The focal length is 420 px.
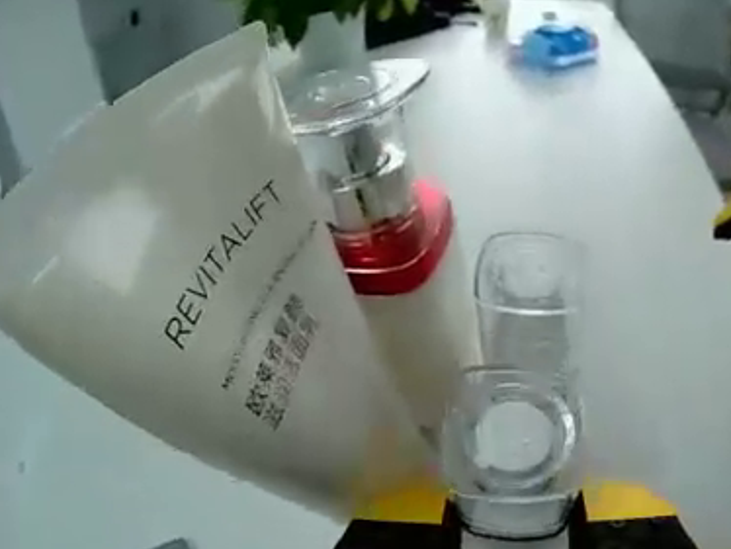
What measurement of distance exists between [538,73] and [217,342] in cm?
62.5

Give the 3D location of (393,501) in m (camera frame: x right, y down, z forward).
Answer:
(0.004, 0.055, 0.092)

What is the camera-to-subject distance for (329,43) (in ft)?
2.320

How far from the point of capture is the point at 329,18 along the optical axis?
2.142ft

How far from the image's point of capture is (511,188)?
324 mm

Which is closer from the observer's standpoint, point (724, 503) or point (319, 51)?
point (724, 503)

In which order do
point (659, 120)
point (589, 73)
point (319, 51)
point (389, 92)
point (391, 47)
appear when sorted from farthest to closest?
point (391, 47) → point (319, 51) → point (589, 73) → point (659, 120) → point (389, 92)

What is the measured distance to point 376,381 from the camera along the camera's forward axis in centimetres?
9.7

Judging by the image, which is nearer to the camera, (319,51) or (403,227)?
(403,227)

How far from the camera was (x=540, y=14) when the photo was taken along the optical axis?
934mm

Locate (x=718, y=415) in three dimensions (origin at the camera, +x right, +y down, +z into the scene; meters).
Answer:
(0.173, 0.072, 0.143)

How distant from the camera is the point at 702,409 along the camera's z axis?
0.491 feet

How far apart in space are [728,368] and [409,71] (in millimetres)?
221

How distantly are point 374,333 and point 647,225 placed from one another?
0.838 ft

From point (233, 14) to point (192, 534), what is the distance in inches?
102.88

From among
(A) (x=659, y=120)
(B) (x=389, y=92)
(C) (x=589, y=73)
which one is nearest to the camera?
(B) (x=389, y=92)

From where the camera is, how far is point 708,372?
6.36 inches

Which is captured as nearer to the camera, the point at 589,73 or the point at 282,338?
the point at 282,338

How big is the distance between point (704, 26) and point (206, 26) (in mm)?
2549

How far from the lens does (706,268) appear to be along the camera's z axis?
208 mm

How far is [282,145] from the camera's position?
0.233ft

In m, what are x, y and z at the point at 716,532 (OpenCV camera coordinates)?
(0.145, 0.117, 0.106)
